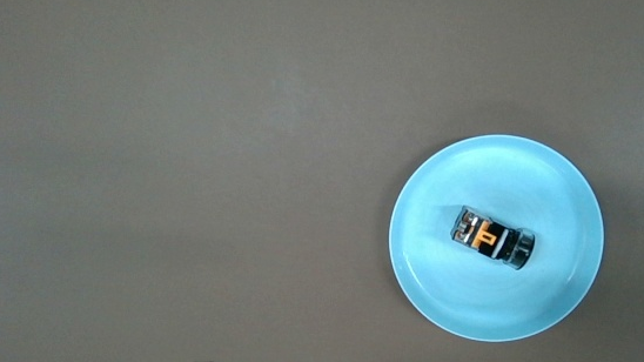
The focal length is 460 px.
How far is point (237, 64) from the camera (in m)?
0.425
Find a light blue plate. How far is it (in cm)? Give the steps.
Position in the image: (511, 178)
Endpoints: (389, 238), (603, 238)
Span in the image = 603 - 389 = 214 px
Physical span: about 18.5 cm
Depth = focal length * physical span / span in the image = 460 * 18.5 / 214 = 39.8 cm
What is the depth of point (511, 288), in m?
0.419
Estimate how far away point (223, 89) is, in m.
0.429
